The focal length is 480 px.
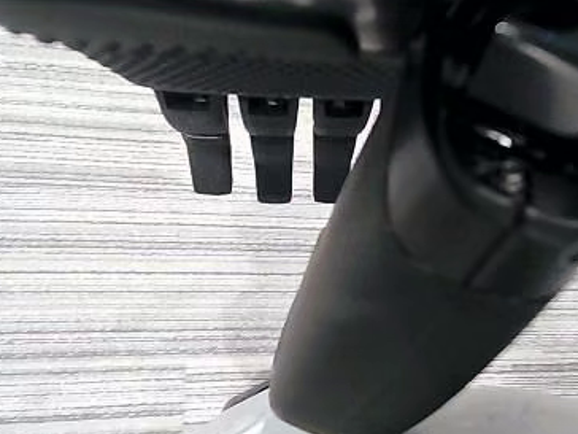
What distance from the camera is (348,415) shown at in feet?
0.312

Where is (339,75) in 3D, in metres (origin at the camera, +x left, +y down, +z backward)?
(-0.007, -0.019, -0.068)

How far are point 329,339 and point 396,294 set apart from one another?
2.0cm

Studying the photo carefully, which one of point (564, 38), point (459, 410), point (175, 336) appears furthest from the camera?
point (175, 336)

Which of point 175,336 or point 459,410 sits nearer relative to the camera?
point 459,410

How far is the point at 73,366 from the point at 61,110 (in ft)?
1.059

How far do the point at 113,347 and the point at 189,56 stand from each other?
584 mm

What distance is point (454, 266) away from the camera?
6.0 centimetres

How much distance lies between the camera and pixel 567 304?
2.146 ft

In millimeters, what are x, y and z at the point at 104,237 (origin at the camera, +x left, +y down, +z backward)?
(230, 27, -617)

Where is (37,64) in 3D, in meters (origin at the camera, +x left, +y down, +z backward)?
(0.322, -0.193, -0.661)

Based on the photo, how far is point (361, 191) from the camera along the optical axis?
67 millimetres

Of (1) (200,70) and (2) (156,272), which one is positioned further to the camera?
(2) (156,272)

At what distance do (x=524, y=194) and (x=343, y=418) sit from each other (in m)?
0.064

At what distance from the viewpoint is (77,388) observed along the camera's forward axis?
0.567 metres

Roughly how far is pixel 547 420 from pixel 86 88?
684 mm

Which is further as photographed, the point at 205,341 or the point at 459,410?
the point at 205,341

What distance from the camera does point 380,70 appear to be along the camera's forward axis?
64 millimetres

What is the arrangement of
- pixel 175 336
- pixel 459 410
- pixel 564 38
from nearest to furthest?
1. pixel 564 38
2. pixel 459 410
3. pixel 175 336

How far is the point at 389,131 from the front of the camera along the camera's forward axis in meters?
0.061

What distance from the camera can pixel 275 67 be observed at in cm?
6.7

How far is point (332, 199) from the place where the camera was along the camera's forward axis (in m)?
0.158

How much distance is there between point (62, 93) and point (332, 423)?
2.177 feet
